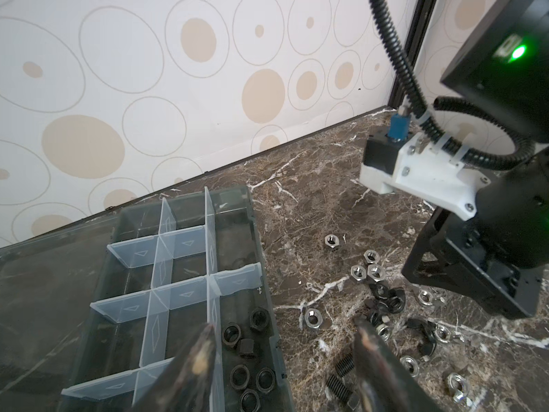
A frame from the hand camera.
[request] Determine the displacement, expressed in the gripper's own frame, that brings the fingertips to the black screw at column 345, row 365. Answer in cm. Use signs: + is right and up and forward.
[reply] [+6.5, -16.5, +8.4]
